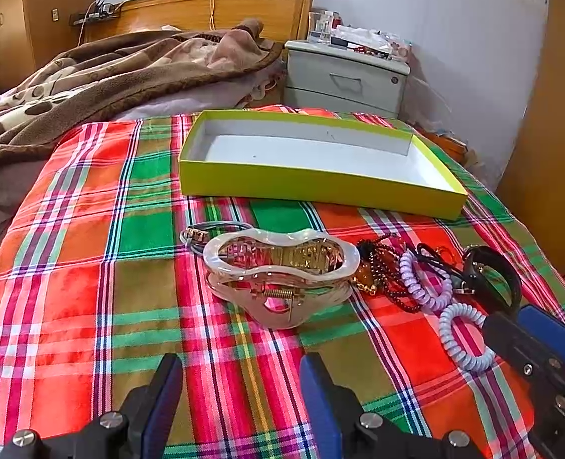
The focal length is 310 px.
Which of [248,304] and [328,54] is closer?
[248,304]

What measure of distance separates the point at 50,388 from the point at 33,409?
17 millimetres

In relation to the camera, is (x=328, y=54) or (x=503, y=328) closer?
(x=503, y=328)

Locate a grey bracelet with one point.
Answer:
(204, 235)

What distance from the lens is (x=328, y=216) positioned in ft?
0.864

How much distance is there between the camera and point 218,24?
1.257 metres

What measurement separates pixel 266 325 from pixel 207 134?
0.277 meters

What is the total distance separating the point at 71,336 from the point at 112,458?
12.8 centimetres

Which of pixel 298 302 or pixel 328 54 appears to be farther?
pixel 328 54

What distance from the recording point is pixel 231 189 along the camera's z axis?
0.259 metres

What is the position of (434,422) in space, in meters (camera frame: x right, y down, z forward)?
(0.089, 0.100, 0.131)

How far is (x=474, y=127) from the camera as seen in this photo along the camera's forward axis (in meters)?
1.197

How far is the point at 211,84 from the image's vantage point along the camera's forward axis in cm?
68.1

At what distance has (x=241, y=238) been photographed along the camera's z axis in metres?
0.181

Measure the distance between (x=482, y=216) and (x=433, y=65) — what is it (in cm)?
118.9

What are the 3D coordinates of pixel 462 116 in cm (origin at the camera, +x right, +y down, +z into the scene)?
(84.7, -55.6, 119.7)

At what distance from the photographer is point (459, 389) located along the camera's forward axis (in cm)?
14.8

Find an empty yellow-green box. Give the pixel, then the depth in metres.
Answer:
(320, 184), 0.261 metres

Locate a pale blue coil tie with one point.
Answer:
(465, 337)

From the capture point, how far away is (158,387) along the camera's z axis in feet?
0.270
